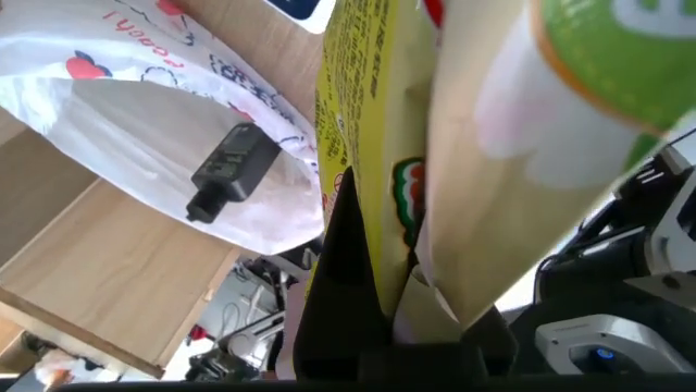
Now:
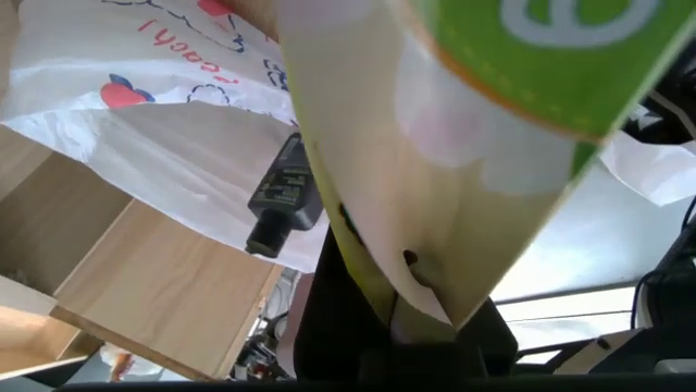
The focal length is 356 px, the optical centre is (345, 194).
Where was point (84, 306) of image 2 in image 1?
[26, 287]
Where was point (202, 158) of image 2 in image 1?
[155, 140]
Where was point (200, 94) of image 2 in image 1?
[152, 75]
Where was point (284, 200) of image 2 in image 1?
[222, 174]
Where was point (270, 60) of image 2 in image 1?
[215, 55]
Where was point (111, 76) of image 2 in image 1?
[76, 52]
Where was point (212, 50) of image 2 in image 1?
[165, 40]
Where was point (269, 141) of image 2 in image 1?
[216, 130]
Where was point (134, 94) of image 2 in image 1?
[95, 68]
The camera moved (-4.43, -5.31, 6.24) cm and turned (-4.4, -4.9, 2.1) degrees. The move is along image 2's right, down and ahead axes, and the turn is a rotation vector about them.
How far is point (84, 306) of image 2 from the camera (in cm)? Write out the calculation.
Same point in image 1: (26, 287)
Lens distortion: small
Without the rotation = (26, 287) rotated by (4.4, 4.9, -2.1) degrees = (85, 263)
Shift in y = 263 − 306 = -43 px
Pixels from centre = 263 − 194 = 69 px
Depth = (focal length × move down − pixels from centre × move ahead) / shift = (356 × (-5.31) − 69 × 6.24) / (-43) = (-1890.36 − 430.56) / (-43) = -2320.92 / (-43) = 54.0 cm
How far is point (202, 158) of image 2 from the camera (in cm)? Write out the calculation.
Same point in image 1: (155, 140)
Lens distortion: small
Without the rotation = (155, 140) rotated by (4.4, 4.9, -2.1) degrees = (188, 121)
Shift in y = 121 − 158 = -37 px
Pixels from centre = 121 − 194 = -73 px
Depth = (focal length × move down − pixels from centre × move ahead) / shift = (356 × (-5.31) − (-73) × 6.24) / (-37) = (-1890.36 − (-455.52)) / (-37) = -1434.84 / (-37) = 38.8 cm
